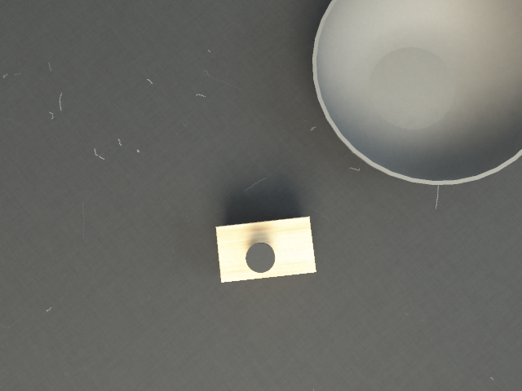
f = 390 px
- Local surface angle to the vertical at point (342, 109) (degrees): 50 degrees
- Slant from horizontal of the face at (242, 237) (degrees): 0 degrees
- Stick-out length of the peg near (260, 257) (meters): 0.017 m
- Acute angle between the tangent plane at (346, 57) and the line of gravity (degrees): 54 degrees
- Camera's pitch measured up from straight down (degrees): 6 degrees
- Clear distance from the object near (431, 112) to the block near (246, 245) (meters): 0.057 m
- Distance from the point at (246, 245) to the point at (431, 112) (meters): 0.200 m
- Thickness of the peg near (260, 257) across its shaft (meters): 0.020 m
